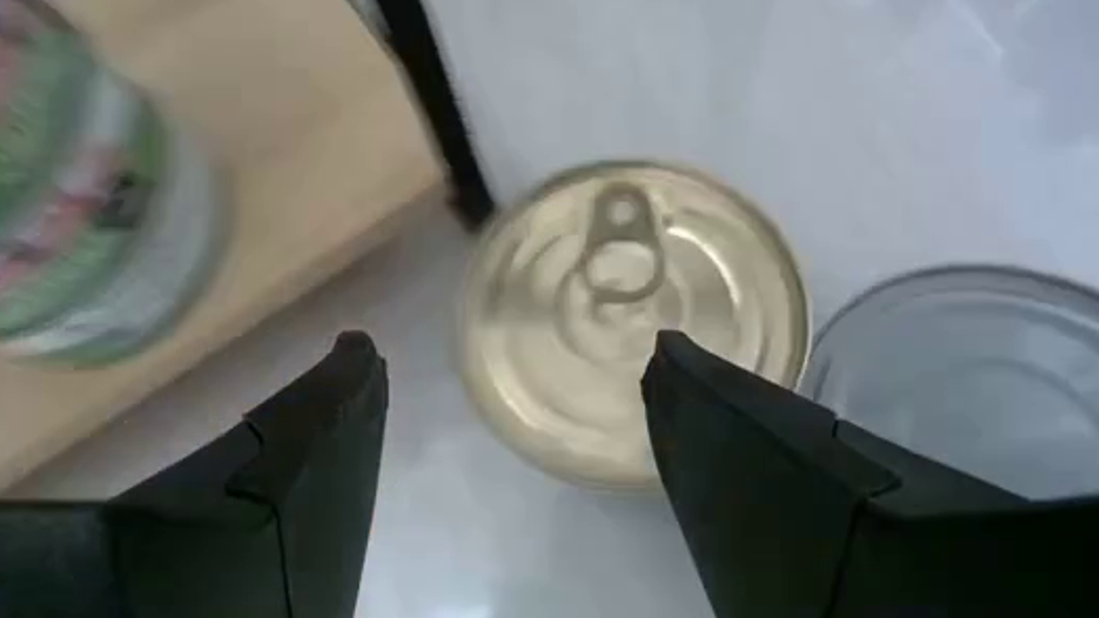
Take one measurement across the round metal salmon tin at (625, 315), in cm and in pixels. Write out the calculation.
True size ≈ 8.0 cm
Opposite edges: (487, 416), (762, 216)
Size in the image = √((762 - 487)² + (416 - 216)²) = 340 px
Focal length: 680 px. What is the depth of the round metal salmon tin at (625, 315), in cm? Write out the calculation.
Distance = focal length · true size / size in the image = 680 · 8.0 / 340 = 16.0 cm
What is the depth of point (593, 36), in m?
0.25
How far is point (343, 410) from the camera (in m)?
0.08
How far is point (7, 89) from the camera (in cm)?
13.3
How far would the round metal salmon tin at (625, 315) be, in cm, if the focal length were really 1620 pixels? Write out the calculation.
Distance = focal length · true size / size in the image = 1620 · 8.0 / 340 = 38.1 cm
